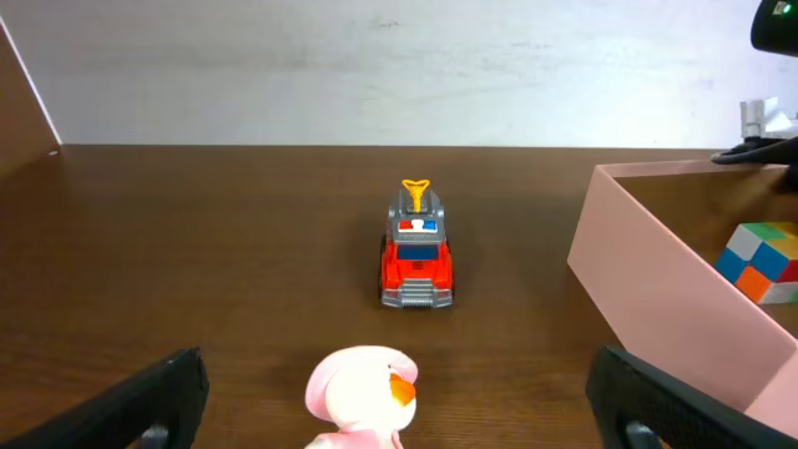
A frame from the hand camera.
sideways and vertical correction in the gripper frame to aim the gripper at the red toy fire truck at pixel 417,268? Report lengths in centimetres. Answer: Right 1.3 centimetres, then down 10.2 centimetres
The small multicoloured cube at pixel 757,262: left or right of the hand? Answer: Right
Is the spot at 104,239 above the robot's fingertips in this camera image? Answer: Yes
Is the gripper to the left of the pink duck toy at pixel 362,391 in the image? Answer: No
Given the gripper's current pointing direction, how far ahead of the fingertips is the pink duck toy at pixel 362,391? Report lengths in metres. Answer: 0.094 metres
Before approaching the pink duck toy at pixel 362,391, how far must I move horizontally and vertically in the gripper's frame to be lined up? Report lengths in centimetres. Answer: Left 2.1 centimetres, then down 11.3 centimetres
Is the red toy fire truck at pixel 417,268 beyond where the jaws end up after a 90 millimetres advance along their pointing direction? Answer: Yes
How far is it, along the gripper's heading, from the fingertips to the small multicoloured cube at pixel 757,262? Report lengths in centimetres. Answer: 21.6 centimetres
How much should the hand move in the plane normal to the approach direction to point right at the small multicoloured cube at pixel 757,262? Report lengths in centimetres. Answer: Right 29.8 centimetres, then down 10.2 centimetres
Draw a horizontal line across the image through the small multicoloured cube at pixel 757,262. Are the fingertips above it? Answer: No
